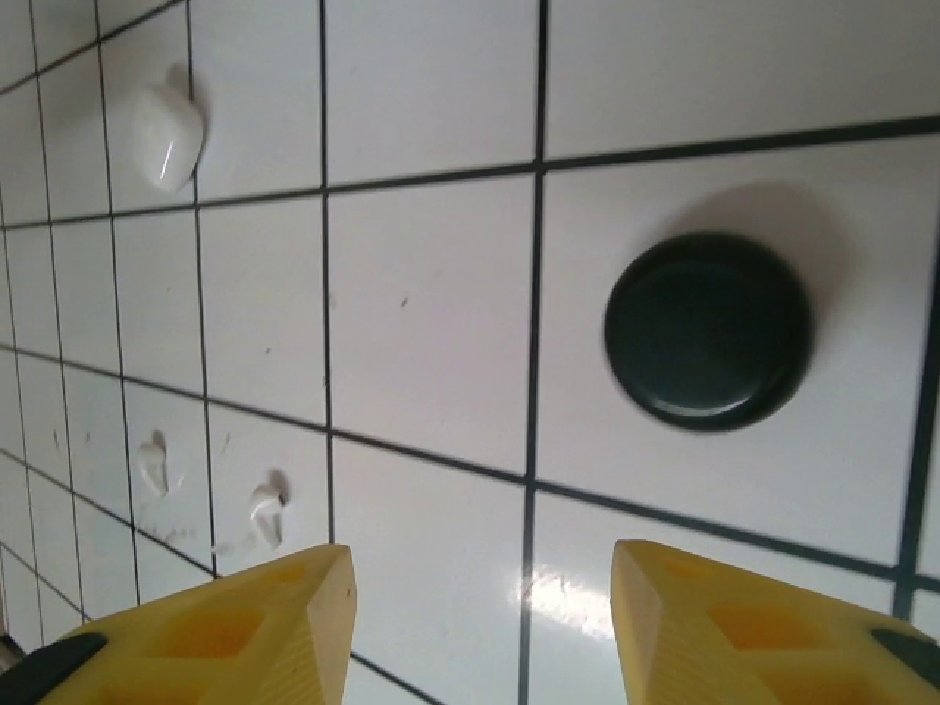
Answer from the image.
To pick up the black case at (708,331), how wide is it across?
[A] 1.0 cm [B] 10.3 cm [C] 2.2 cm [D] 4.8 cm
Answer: D
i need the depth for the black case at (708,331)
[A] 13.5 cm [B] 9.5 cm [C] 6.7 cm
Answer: A
